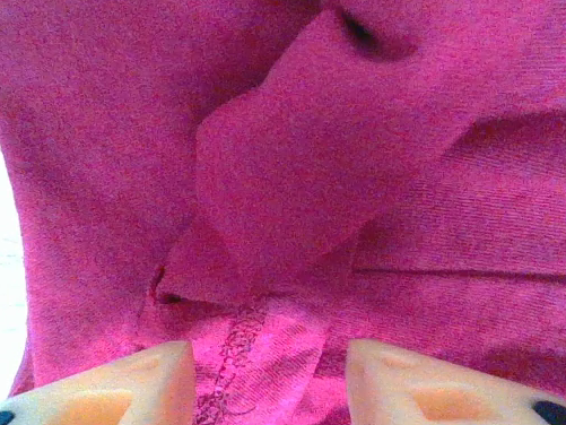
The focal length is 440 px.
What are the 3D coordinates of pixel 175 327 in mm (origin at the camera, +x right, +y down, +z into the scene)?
(-28, 30, 115)

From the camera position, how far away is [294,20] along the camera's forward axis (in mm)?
102

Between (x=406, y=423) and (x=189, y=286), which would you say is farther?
(x=189, y=286)

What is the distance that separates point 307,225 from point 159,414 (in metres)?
0.050

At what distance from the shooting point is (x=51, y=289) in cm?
12.1

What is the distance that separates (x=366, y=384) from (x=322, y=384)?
0.043m

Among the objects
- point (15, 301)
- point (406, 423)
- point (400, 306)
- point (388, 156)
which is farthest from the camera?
point (15, 301)

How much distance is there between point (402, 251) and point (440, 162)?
23 mm

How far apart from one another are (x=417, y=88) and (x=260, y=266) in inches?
2.05

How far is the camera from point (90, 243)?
0.390 feet

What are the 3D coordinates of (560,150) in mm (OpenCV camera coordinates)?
(62, -14, 99)

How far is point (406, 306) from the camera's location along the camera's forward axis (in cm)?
11.2

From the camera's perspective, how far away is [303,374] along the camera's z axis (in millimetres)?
116

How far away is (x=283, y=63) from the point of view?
0.095 metres

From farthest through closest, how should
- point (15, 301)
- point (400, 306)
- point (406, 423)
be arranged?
point (15, 301)
point (400, 306)
point (406, 423)

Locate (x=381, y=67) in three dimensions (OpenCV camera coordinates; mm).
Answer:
(19, -28, 86)

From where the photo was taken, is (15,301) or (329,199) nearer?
(329,199)

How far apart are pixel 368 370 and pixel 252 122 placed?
0.055 m

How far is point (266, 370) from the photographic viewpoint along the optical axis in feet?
0.375

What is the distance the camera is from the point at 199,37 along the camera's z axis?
10.2 cm

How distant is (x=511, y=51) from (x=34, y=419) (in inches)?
4.07

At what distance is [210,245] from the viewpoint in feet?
0.361

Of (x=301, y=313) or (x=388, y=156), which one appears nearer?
(x=388, y=156)
